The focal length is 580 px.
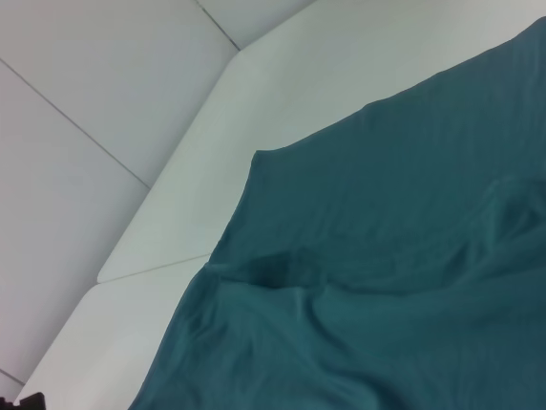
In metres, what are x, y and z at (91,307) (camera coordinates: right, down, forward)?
(-0.267, 0.150, 0.851)

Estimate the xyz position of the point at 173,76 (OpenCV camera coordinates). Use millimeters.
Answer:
(-189, -243, 1102)

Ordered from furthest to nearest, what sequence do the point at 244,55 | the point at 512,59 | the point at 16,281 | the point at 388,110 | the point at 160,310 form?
the point at 244,55 > the point at 16,281 > the point at 160,310 > the point at 388,110 > the point at 512,59

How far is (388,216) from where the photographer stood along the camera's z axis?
1.598ft

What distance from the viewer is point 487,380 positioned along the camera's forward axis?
0.326 metres

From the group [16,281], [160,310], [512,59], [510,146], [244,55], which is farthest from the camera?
[244,55]

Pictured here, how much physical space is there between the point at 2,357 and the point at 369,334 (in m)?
0.650

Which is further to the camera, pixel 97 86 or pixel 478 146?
pixel 97 86

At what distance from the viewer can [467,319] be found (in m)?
0.363

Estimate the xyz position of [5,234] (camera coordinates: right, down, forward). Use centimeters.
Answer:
(-40.0, 4.4, 87.1)

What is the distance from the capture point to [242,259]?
61.7 centimetres

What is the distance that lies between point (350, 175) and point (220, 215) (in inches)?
8.71

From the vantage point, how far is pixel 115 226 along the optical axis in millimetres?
989

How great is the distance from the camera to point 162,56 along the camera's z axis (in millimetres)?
1092

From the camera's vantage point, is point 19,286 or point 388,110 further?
point 19,286

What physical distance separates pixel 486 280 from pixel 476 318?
0.092 ft

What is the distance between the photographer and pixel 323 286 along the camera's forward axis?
0.489 m

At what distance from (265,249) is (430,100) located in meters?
0.220

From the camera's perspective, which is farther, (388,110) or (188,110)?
(188,110)

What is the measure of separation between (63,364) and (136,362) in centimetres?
20.3

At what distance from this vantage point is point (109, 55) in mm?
1017

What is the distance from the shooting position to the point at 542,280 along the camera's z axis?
13.52 inches

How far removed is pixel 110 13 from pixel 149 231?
413mm
